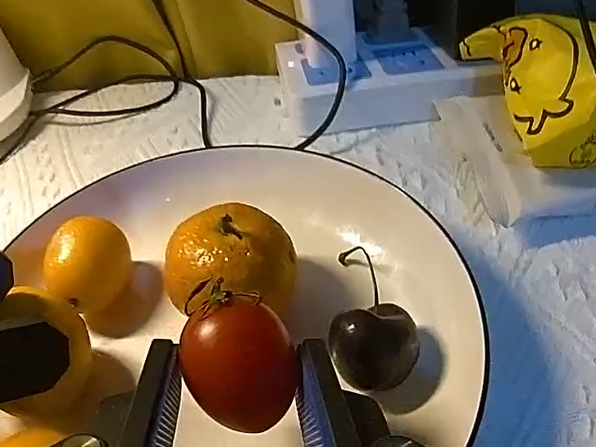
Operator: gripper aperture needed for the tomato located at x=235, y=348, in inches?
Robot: 1.2 in.
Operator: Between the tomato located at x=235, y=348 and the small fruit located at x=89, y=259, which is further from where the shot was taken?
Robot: The small fruit.
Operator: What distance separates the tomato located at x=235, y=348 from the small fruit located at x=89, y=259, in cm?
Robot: 8.5 cm.
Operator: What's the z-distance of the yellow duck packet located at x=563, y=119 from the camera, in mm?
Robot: 169 mm.
